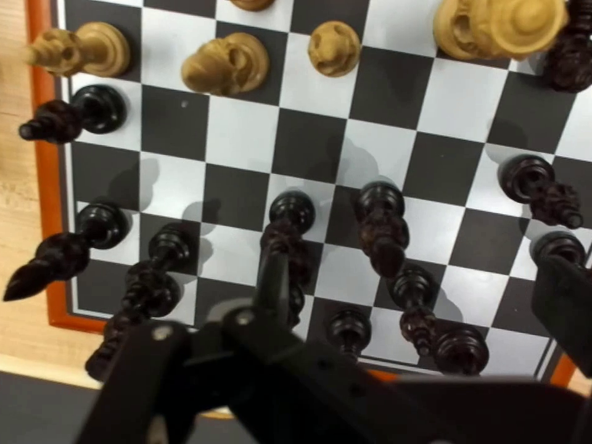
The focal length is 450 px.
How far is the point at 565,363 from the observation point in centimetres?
29.8

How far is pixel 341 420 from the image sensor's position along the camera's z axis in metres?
0.076

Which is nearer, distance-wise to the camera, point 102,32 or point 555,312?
point 555,312

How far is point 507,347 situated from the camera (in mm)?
294

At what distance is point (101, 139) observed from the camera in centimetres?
27.7

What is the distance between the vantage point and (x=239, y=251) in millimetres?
294

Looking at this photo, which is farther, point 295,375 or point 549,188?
point 549,188

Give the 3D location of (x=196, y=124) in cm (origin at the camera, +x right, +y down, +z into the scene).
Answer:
(-5.7, -5.7, 26.6)

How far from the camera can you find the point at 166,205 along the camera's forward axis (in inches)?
11.33

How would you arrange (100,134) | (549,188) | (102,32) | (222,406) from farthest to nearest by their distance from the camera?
(100,134), (102,32), (549,188), (222,406)

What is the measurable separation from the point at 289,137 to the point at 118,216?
0.119 meters

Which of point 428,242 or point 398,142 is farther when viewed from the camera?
point 428,242

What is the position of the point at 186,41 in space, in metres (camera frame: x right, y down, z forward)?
(-0.059, -0.098, 0.250)

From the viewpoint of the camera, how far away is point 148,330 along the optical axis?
10.7cm

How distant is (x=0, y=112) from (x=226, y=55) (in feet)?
0.617

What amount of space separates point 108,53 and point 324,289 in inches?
7.24

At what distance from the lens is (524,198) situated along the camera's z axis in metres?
0.243

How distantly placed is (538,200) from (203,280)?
207 mm

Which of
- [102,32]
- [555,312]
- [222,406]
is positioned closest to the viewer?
[222,406]

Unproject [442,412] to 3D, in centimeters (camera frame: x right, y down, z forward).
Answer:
(2.6, 3.4, 7.9)

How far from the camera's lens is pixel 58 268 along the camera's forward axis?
0.242 meters

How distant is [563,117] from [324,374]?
0.730 feet
